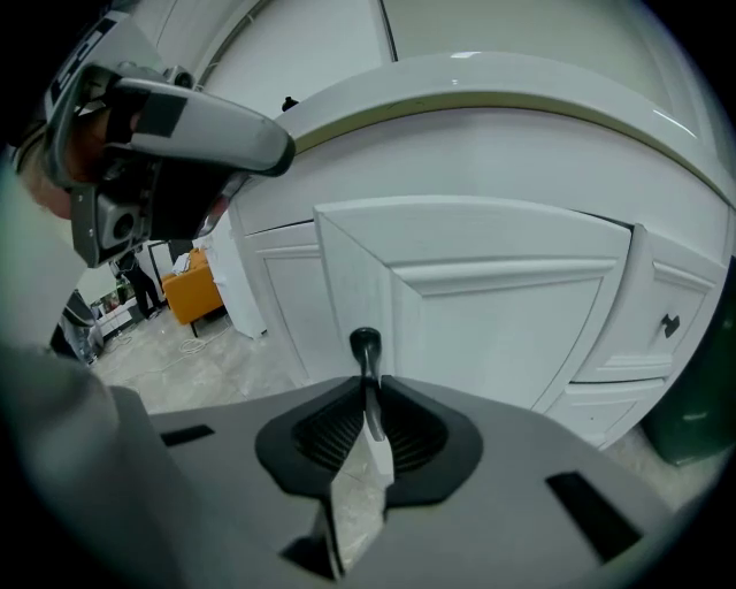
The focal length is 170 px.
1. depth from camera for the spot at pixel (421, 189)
approx. 156 mm
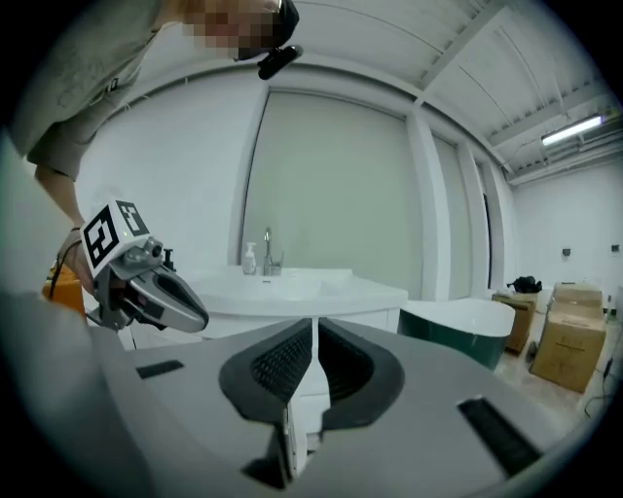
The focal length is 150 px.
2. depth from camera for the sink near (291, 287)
approx. 744 mm
